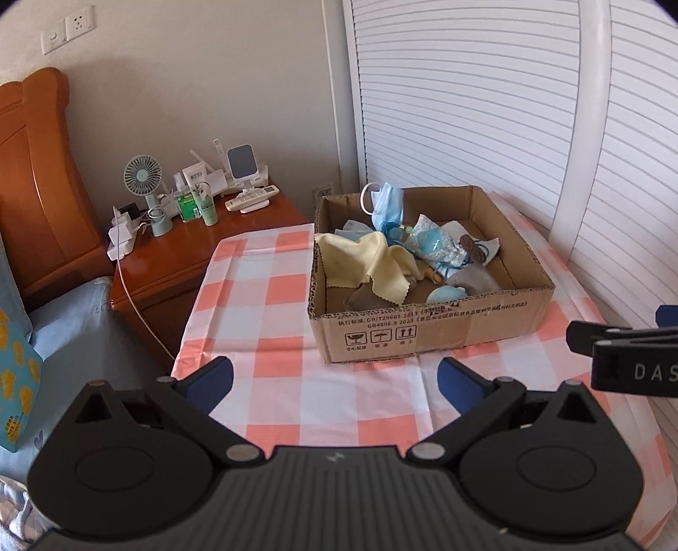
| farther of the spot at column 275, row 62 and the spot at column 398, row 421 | the spot at column 275, row 62 |
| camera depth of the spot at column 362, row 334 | 29.6 cm |
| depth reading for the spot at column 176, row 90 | 69.4 cm |
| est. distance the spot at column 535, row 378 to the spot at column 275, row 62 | 100.0 cm |
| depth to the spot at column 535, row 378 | 28.1 cm |
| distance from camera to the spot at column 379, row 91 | 78.8 cm |
